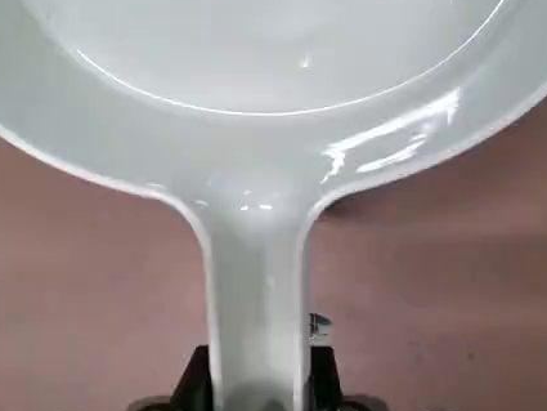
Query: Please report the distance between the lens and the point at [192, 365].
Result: Approx. 13.8 cm.
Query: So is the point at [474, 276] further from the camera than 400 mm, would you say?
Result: No.
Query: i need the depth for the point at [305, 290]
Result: Approx. 13.6 cm.
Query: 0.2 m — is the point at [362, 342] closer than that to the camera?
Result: No.
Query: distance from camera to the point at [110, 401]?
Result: Approx. 31.7 cm.
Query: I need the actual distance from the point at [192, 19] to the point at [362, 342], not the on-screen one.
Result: Approx. 18.8 cm.
